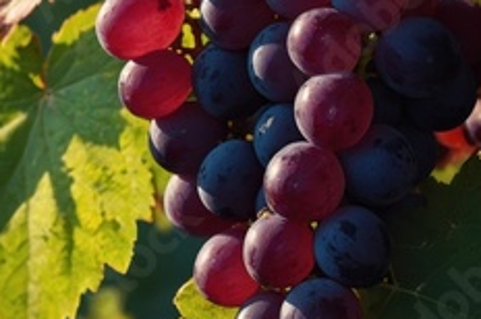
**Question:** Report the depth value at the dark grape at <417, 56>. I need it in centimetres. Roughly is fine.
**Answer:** 50 centimetres

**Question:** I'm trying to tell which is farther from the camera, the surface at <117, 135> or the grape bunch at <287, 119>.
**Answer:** the surface at <117, 135>

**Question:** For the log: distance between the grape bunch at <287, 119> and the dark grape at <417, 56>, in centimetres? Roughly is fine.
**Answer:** 4 centimetres

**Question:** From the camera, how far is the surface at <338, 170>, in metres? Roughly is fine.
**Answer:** 0.50 metres

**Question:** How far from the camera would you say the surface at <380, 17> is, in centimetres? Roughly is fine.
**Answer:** 51 centimetres

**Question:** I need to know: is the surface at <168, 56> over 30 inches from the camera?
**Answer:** no

